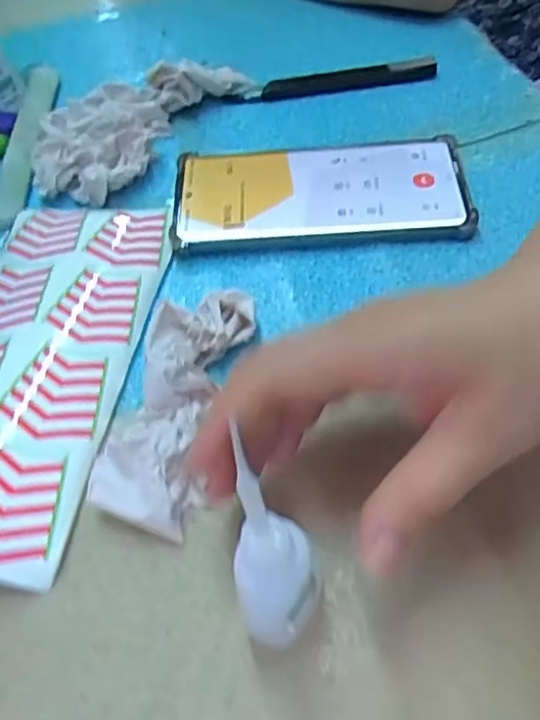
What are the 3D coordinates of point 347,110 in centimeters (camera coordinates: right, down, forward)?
(5.3, -17.1, 41.9)

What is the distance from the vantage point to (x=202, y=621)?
0.226 m

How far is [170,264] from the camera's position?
344 millimetres

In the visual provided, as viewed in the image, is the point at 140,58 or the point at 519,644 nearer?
the point at 519,644

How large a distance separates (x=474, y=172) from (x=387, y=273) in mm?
93

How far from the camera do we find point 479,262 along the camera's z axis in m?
0.323

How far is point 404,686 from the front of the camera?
0.208 metres

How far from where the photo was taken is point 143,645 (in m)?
0.224

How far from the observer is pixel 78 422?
0.893 feet

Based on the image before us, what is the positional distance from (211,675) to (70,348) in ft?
0.519

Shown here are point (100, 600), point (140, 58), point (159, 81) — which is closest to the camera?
point (100, 600)

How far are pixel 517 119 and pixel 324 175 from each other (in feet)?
0.455

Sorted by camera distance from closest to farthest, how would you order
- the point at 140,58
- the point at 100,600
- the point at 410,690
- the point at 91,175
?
the point at 410,690
the point at 100,600
the point at 91,175
the point at 140,58

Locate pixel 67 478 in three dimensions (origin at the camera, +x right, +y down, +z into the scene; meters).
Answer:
(-0.085, 0.050, 0.257)

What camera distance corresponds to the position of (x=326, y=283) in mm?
324

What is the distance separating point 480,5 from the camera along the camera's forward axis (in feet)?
2.082

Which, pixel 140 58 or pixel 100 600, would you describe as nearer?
pixel 100 600

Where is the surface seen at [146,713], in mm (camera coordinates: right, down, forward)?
(-43, 122, 210)

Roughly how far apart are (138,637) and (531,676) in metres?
0.139

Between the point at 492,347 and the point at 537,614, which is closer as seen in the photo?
the point at 492,347

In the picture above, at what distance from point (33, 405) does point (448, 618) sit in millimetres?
190

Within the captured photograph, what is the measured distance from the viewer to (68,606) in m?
0.234

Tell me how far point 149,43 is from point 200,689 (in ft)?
1.576
